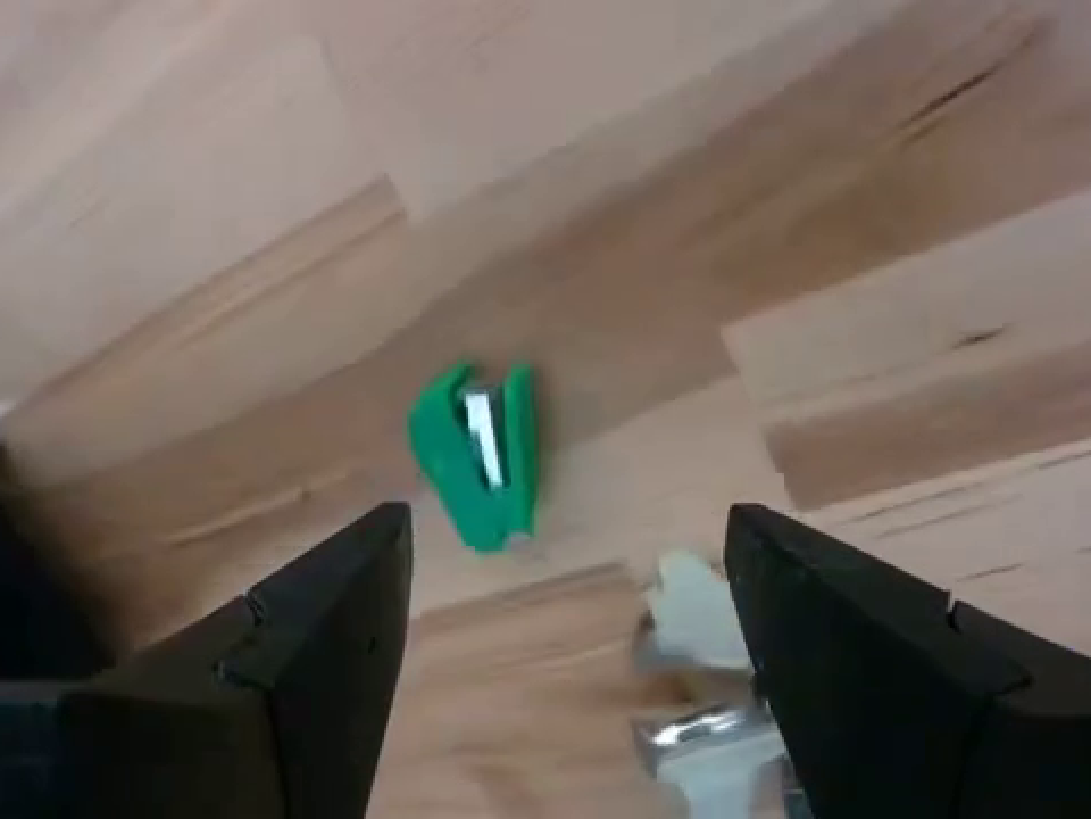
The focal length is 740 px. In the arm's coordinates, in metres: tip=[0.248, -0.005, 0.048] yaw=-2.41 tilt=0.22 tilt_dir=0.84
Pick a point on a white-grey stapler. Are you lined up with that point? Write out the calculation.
White-grey stapler: pixel (701, 660)
Spot straight below the gripper: (600, 415)
Error right in the image ~ 0.028 m
Error up in the image ~ -0.064 m
Image right, in the arm's axes = (cos(yaw), sin(yaw)) = (cos(-2.41), sin(-2.41)) = (-0.744, -0.668)
Image up, in the arm's axes = (-sin(yaw), cos(yaw)) = (0.668, -0.744)
Move = error right * image right + error up * image up = 0.028 * (-0.744, -0.668) + (-0.064) * (0.668, -0.744) = (-0.064, 0.029) m
Target = tip + move = (0.248, -0.005) + (-0.064, 0.029) = (0.184, 0.024) m
Distance to move = sqrt((-0.064)**2 + 0.029**2) = 0.070 m
Lined up (within 0.02 m)? 0.070 >= 0.02, so no
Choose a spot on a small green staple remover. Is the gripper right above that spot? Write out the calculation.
Small green staple remover: pixel (478, 456)
Spot straight below the gripper: (600, 415)
Error right in the image ~ -0.024 m
Error up in the image ~ -0.006 m
Image right, in the arm's axes = (cos(yaw), sin(yaw)) = (cos(-2.41), sin(-2.41)) = (-0.744, -0.668)
Image up, in the arm's axes = (-sin(yaw), cos(yaw)) = (0.668, -0.744)
Move = error right * image right + error up * image up = -0.024 * (-0.744, -0.668) + (-0.006) * (0.668, -0.744) = (0.014, 0.020) m
Target = tip + move = (0.248, -0.005) + (0.014, 0.020) = (0.262, 0.015) m
Distance to move = sqrt(0.014**2 + 0.020**2) = 0.024 m
Lined up (within 0.02 m)? 0.024 >= 0.02, so no
